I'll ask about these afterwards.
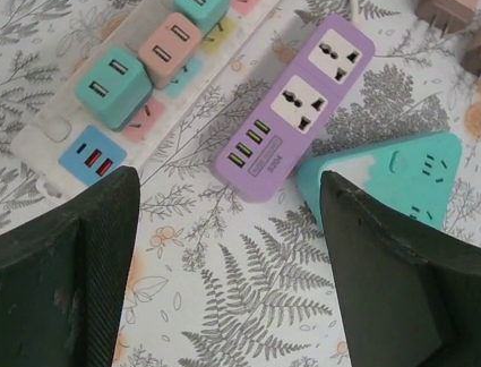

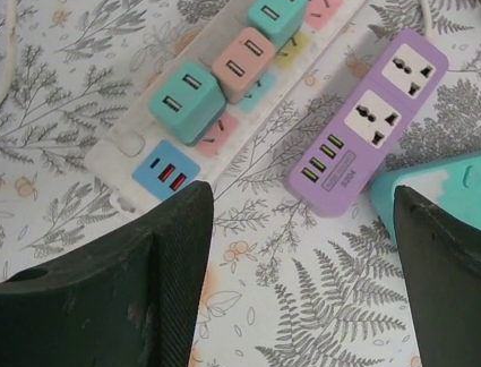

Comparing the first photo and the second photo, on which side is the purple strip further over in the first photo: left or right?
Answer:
Left.
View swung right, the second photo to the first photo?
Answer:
Yes.
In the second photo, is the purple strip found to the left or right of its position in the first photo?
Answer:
Right.
